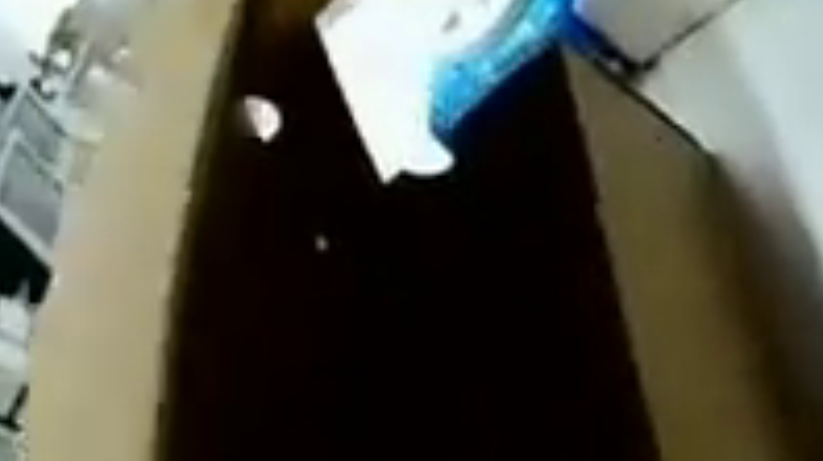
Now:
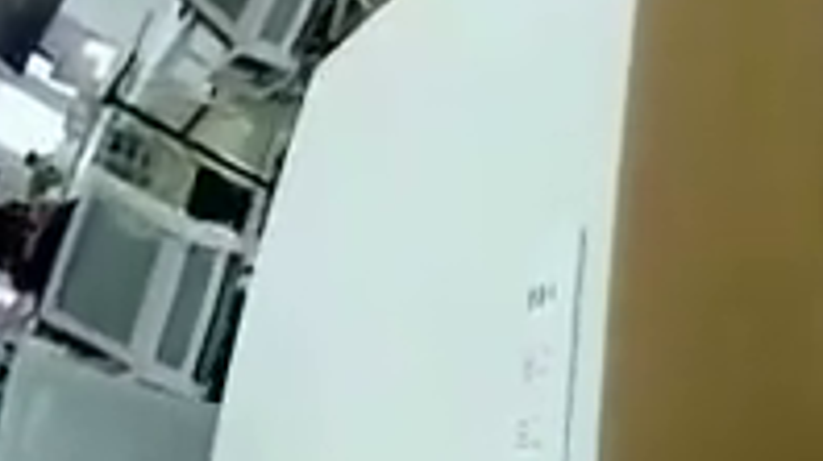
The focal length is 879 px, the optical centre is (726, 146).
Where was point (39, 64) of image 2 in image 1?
out of view
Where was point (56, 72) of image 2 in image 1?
out of view
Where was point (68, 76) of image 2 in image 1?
out of view
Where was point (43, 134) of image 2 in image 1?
out of view
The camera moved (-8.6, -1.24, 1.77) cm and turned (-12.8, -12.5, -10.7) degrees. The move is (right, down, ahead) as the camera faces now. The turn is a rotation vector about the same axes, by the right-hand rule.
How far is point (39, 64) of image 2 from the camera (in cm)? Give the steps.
In image 1: out of view, so can't triangulate
Estimated depth: about 256.8 cm
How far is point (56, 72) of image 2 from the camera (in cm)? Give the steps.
In image 1: out of view, so can't triangulate
Estimated depth: about 263.6 cm
